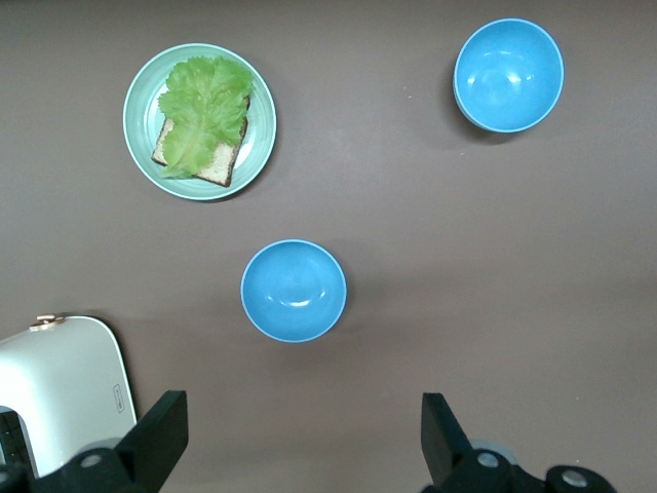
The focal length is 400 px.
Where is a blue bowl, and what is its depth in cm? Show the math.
Location: (509, 64)
Edge pixels: (454, 75), (563, 75)
Apparent size = 563 - 454 = 109 px
True size ≈ 13.1 cm
Distance from the camera = focal length × true size / apparent size = 400 × 13.1 / 109 = 48.1 cm
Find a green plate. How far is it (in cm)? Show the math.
Location: (142, 115)
Edge pixels: (199, 43), (199, 199)
Apparent size = 199 - 43 = 156 px
True size ≈ 20.3 cm
Distance from the camera = focal length × true size / apparent size = 400 × 20.3 / 156 = 52.1 cm
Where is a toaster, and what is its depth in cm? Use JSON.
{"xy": [67, 405], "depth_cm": 44.2}
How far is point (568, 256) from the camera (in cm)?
55.6
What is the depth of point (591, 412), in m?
0.58
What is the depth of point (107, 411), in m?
0.51
